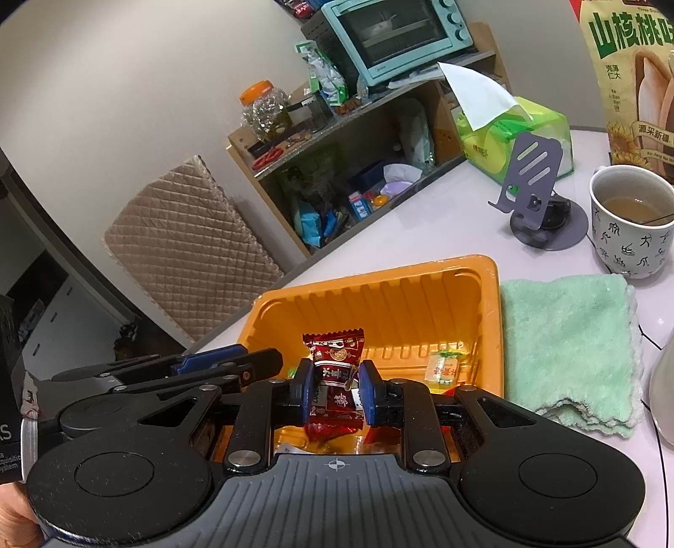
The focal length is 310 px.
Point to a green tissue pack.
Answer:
(514, 135)

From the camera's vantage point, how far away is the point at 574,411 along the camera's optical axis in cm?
14.5

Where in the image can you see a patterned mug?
(628, 226)

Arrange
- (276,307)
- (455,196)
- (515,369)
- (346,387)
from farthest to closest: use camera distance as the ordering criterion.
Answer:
(455,196)
(276,307)
(515,369)
(346,387)

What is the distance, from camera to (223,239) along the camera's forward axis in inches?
36.35

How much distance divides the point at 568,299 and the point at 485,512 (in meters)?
0.203

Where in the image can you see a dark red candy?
[335,371]

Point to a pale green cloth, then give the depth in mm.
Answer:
[569,346], 162 mm

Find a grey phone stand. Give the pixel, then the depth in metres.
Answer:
(537, 202), 0.234 metres

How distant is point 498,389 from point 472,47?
3.698ft

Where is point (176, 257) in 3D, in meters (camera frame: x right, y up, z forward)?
(-0.508, 0.108, 0.907)

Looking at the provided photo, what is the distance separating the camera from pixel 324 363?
142 mm

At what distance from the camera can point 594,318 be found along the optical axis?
162 mm

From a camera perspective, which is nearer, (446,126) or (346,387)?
(346,387)

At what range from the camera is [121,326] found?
2561 mm

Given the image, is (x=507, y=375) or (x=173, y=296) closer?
(x=507, y=375)

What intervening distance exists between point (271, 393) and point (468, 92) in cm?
36.9

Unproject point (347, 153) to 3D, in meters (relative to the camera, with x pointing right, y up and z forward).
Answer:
(0.043, 0.531, 1.132)

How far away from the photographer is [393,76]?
774 millimetres

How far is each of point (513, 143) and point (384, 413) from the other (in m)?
0.277

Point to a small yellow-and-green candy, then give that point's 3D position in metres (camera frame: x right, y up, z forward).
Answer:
(445, 367), at (0.080, -0.056, 0.218)

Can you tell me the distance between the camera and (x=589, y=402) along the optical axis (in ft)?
0.429

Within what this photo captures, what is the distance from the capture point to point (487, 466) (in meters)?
0.051
